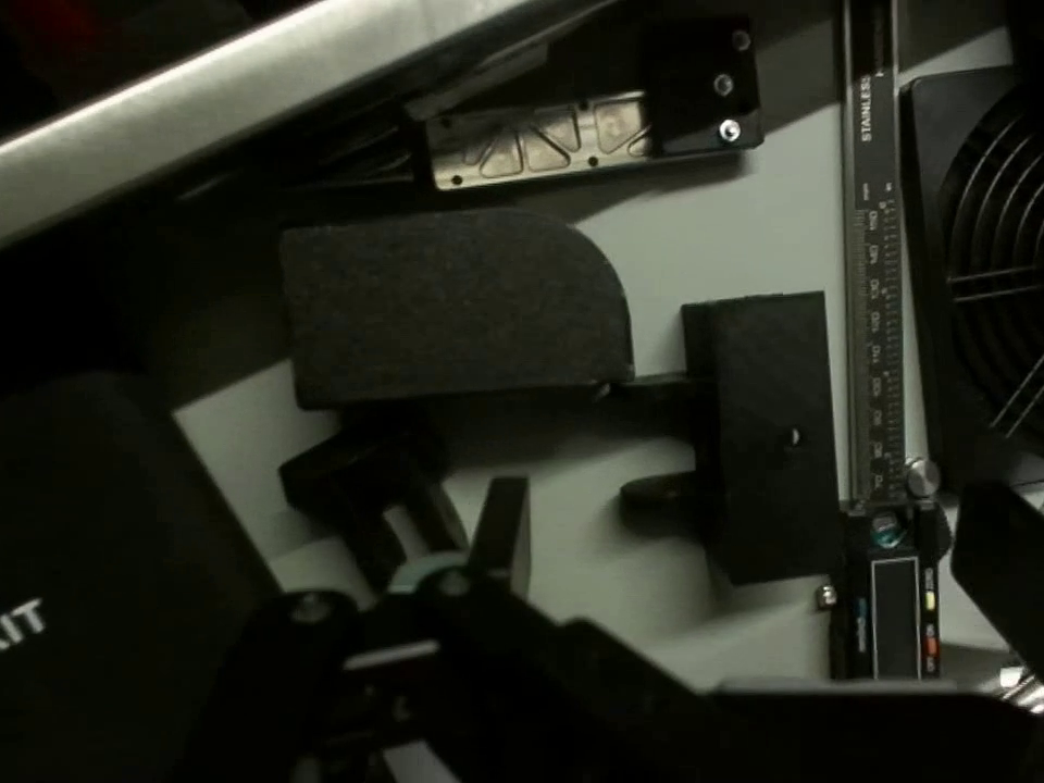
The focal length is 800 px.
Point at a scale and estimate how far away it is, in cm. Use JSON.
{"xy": [889, 601], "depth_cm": 24.8}
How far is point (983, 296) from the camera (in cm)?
24.4
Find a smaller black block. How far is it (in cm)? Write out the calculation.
Location: (448, 302)
Endpoints: (290, 318), (622, 290)
Size in the image = √((622 - 290)² + (318 - 290)²) = 333 px
Actual size ≈ 8.1 cm
Distance from the camera = focal length × actual size / size in the image = 800 × 8.1 / 333 = 19.5 cm
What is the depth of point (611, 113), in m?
0.231
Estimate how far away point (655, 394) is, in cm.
23.1
